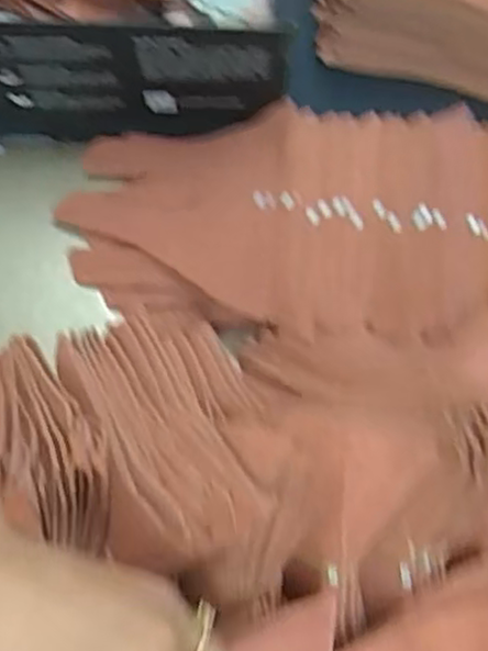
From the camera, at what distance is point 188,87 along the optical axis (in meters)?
0.571

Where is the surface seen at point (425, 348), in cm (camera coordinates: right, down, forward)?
(12.7, 1.5, 54.4)

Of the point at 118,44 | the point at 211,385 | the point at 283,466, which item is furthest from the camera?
the point at 118,44

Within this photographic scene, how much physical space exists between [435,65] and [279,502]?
0.377m

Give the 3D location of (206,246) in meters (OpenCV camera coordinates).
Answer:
(-0.028, -0.058, 0.563)

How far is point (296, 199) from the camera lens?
1.841 ft

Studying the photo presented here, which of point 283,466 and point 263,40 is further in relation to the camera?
point 263,40

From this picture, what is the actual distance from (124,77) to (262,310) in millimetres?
198

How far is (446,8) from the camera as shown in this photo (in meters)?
0.561

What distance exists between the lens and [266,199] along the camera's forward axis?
0.563 metres

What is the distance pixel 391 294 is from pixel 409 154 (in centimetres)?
11.5

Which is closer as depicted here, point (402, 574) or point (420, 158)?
point (402, 574)

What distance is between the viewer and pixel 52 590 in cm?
31.0

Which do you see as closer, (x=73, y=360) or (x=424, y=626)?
(x=424, y=626)

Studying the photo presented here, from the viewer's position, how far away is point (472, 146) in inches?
23.48

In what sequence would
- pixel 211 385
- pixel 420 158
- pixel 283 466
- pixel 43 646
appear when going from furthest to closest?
pixel 420 158 → pixel 211 385 → pixel 283 466 → pixel 43 646

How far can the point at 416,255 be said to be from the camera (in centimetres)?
56.0

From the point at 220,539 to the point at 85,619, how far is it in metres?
0.100

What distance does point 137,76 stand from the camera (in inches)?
21.79

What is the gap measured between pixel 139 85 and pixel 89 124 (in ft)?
0.219

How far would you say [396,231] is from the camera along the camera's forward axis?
561 millimetres

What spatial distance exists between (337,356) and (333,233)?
0.296 feet

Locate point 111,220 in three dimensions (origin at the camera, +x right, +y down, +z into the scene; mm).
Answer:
(-103, -83, 600)
